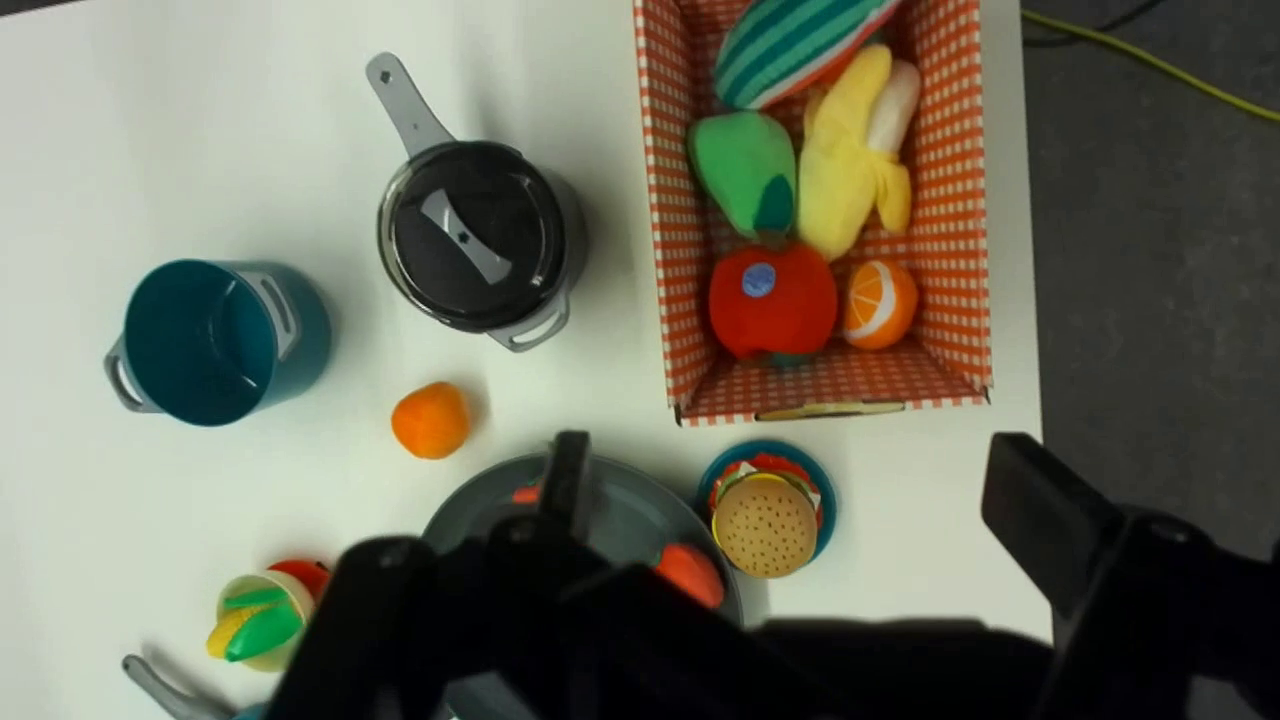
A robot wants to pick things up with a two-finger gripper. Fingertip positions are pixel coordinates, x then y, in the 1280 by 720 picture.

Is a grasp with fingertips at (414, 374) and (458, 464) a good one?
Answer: Yes

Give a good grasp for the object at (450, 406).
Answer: [[412, 377], [465, 460]]

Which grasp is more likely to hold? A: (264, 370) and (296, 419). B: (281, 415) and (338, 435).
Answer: A

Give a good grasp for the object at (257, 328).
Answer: [[226, 244], [258, 362]]

